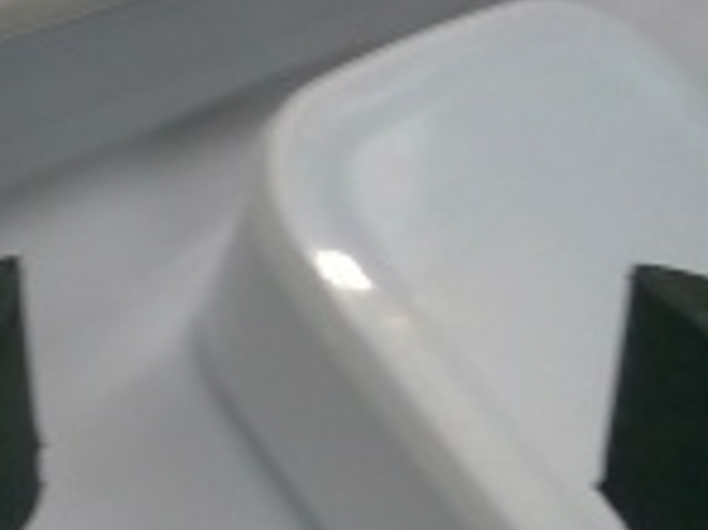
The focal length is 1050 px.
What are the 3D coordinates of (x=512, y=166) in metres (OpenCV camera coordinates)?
(0.029, -0.018, 0.202)

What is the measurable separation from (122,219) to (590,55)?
108 millimetres

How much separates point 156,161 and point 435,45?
78 mm

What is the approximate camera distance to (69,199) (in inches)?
9.35

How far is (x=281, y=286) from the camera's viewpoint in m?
0.178

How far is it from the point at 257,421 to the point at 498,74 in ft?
0.277

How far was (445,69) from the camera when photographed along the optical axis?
0.684ft

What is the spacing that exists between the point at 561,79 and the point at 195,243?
0.289ft

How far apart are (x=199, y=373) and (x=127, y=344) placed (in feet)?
0.055

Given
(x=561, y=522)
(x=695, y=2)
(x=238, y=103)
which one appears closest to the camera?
(x=561, y=522)

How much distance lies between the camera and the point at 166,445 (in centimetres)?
21.3

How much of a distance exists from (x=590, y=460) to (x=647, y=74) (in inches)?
3.79

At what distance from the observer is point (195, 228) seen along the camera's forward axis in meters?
0.247

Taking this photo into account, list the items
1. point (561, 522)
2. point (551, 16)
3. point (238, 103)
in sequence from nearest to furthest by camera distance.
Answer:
point (561, 522)
point (551, 16)
point (238, 103)

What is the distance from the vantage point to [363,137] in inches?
7.50

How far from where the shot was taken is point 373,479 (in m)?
0.197

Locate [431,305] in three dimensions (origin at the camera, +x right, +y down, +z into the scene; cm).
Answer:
(1.2, 0.7, 17.6)

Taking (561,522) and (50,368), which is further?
(50,368)

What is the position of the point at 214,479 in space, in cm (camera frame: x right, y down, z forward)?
(-2.9, 4.5, 21.3)

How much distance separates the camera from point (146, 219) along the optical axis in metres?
0.243

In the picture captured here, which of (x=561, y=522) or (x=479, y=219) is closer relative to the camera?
(x=561, y=522)

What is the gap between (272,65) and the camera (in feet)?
0.934
